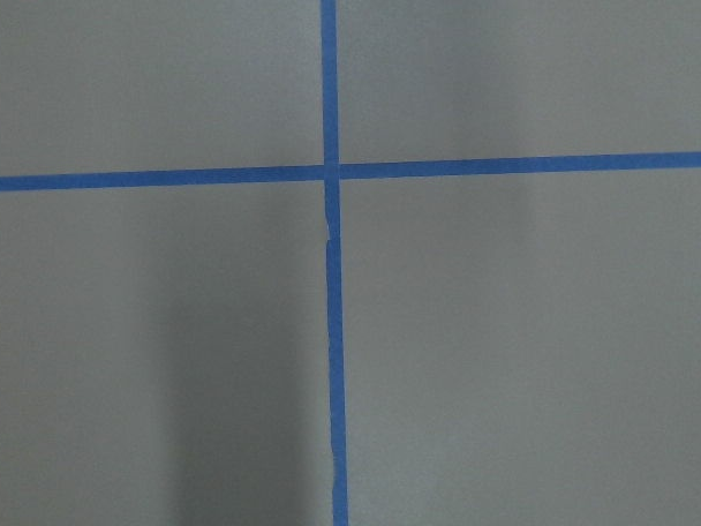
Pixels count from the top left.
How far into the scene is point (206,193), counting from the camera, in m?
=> 0.355
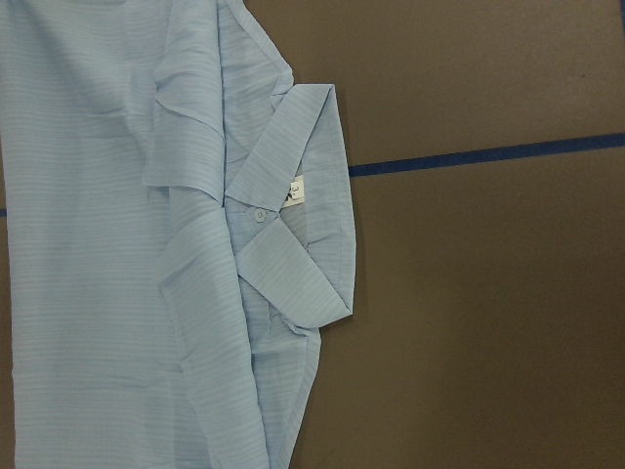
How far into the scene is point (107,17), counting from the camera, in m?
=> 0.523
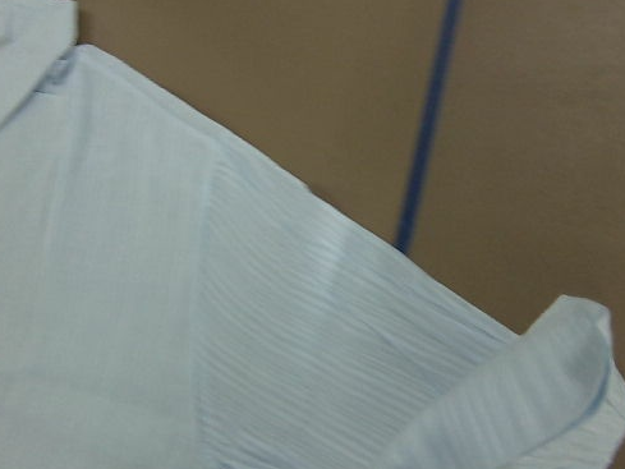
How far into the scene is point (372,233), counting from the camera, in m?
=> 0.372
